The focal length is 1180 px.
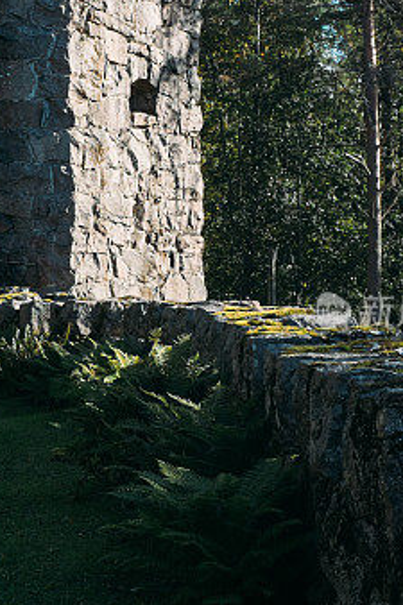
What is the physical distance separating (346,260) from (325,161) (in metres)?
2.54

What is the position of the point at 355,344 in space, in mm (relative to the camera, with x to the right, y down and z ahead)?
(783, 215, 6121)

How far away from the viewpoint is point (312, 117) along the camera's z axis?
30.4 meters

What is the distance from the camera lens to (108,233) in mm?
17515

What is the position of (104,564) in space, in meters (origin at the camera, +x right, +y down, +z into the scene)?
(-0.52, 1.41, 6.32)

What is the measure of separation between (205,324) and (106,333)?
3.14 meters

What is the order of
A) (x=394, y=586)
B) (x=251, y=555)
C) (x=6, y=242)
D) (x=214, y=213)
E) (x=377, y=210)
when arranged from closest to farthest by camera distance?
1. (x=394, y=586)
2. (x=251, y=555)
3. (x=6, y=242)
4. (x=377, y=210)
5. (x=214, y=213)

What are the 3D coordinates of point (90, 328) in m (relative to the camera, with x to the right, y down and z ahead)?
(-1.22, 0.29, 12.97)

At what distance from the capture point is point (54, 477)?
8.55m

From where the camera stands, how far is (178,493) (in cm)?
547

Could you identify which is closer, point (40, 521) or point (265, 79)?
point (40, 521)

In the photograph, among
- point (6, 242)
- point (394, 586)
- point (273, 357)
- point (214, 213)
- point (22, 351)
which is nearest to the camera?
point (394, 586)

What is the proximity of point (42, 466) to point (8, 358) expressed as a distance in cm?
393

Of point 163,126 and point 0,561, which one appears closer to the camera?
point 0,561

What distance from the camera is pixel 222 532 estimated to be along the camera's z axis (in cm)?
510

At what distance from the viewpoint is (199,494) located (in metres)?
5.16

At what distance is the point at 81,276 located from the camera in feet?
55.8

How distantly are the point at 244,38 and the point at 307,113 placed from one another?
10.2 ft

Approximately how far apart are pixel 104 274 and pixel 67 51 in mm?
3275

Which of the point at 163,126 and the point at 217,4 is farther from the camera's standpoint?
the point at 217,4

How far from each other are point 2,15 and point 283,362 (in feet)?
40.0

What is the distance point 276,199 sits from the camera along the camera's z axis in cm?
2979

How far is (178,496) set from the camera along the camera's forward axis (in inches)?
211
